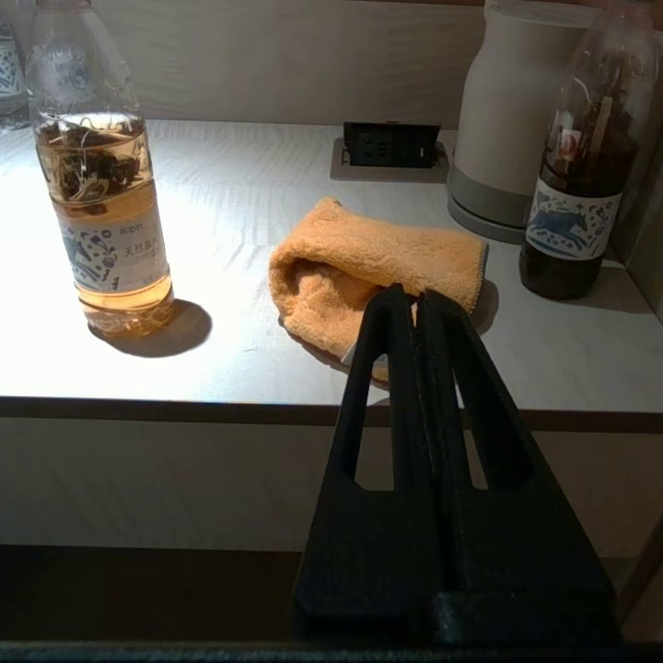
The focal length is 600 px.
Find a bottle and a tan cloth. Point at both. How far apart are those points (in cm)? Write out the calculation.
Bottle: pixel (604, 99), depth ≈ 38.5 cm
Tan cloth: pixel (346, 254), depth ≈ 41.8 cm
Gap in the image plane ≈ 19.5 cm
Depth gap = 41.8 - 38.5 = 3.3 cm
Total distance = √(gap in the image plane² + depth gap²) = √(19.5² + 3.3²) = 19.8 cm
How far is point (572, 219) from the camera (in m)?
0.431
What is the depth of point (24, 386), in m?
0.380
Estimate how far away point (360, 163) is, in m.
0.684
